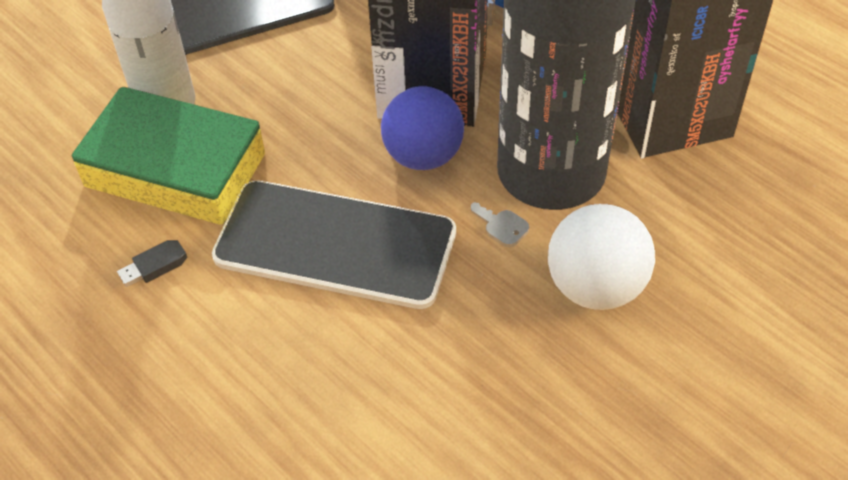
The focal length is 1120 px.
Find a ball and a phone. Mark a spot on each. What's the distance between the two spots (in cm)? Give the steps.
Ball: pixel (422, 128), depth ≈ 73.7 cm
Phone: pixel (336, 244), depth ≈ 73.2 cm
Offset across the image ≈ 9.5 cm
Depth offset = 73.7 − 73.2 = 0.5 cm
Total distance = √(offset across the image² + depth offset²) = √(9.5² + 0.5²) = 9.5 cm
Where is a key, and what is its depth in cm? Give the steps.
Pixel: (502, 225)
Opposite edges: (471, 204), (522, 238)
Size in the image = √((522 − 471)² + (238 − 204)²) = 61 px
Physical size ≈ 4.3 cm
Distance from the camera = focal length × physical size ÷ size in the image = 1120 × 4.3 ÷ 61 = 79.0 cm
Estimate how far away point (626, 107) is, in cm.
78.5
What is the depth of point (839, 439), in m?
0.649
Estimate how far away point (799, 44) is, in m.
0.847
